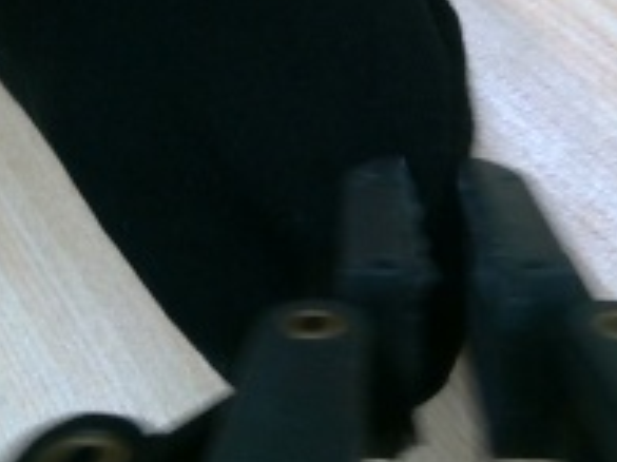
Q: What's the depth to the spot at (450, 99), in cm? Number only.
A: 11.8
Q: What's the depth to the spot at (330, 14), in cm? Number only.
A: 13.4
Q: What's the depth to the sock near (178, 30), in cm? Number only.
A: 14.7
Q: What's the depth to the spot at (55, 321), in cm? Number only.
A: 15.3
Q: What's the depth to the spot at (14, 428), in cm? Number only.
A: 15.2
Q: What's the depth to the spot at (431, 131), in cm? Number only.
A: 11.5
